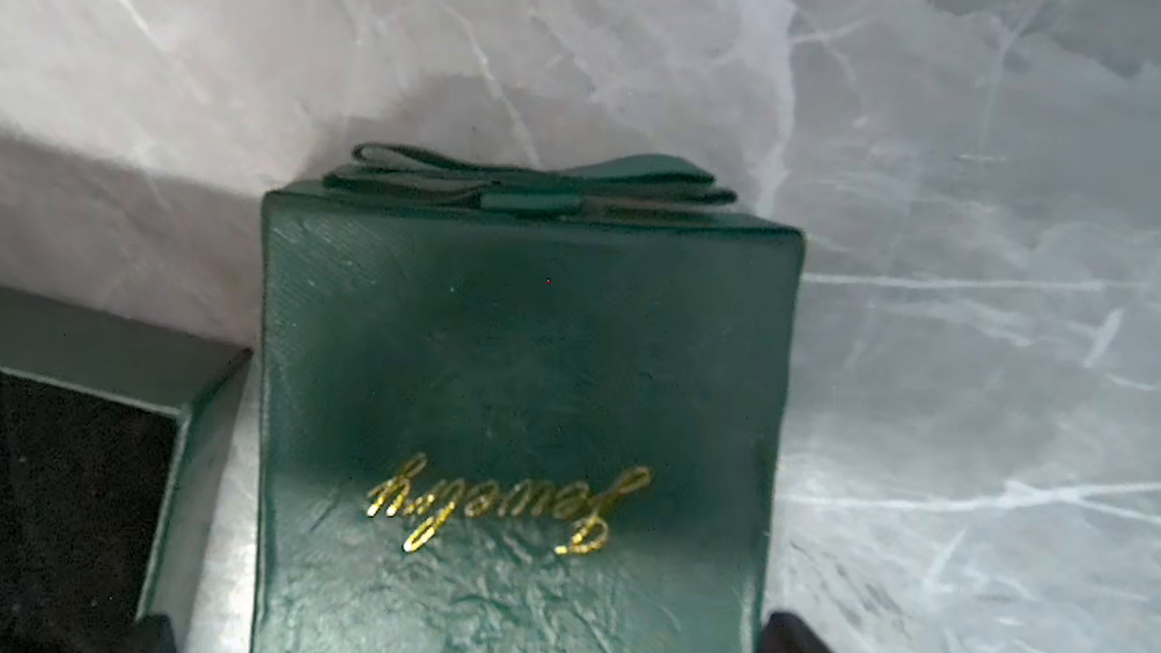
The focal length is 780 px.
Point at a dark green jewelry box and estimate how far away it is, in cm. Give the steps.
Position in the image: (526, 338)
Opposite edges: (261, 437), (772, 472)
Span in the image = sqrt((772 - 261)**2 + (472 - 437)**2) = 512 px
Physical span ~ 8.1 cm
Distance = focal length * physical span / span in the image = 780 * 8.1 / 512 = 12.3 cm
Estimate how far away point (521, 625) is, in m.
0.127
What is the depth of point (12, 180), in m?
0.141
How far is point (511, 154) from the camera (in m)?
0.140
